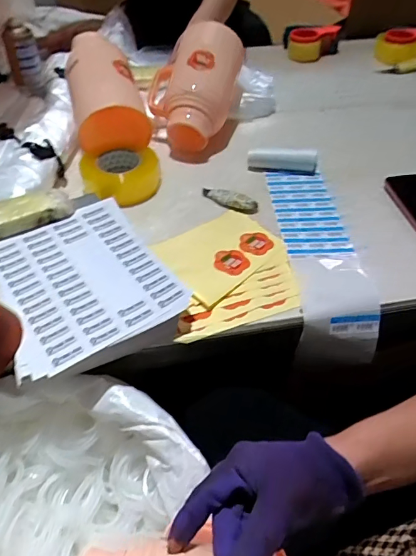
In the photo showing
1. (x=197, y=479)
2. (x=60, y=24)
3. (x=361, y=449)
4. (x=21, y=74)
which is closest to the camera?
(x=361, y=449)

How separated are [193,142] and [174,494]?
62.4 cm

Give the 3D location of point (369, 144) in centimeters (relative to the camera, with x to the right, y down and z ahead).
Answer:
(35.0, -29.0, 94.8)

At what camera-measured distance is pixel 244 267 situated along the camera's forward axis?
2.156 feet

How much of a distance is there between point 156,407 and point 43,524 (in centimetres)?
20.5

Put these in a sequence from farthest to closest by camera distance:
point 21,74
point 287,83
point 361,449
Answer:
point 287,83 → point 21,74 → point 361,449

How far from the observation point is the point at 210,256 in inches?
26.15

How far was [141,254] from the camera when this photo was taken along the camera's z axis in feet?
2.058

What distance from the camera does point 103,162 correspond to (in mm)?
807

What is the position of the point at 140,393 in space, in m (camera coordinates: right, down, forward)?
(-0.089, 0.151, 0.573)

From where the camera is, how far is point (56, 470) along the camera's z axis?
22.59 inches

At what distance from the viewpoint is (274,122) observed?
3.320 ft

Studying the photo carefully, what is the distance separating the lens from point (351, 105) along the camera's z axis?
1048 mm

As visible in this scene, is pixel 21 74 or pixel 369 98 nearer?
pixel 21 74

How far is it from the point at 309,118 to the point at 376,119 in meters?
0.169

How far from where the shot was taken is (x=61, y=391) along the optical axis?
0.553 m

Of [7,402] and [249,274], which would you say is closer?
[7,402]

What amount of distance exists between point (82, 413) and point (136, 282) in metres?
0.188

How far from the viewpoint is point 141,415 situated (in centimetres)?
54.2

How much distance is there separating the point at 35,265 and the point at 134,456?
29.6 cm

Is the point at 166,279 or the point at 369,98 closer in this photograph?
the point at 166,279

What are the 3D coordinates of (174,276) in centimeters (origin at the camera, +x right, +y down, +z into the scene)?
(-4.6, -0.2, 60.5)

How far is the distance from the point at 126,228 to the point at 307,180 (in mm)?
360
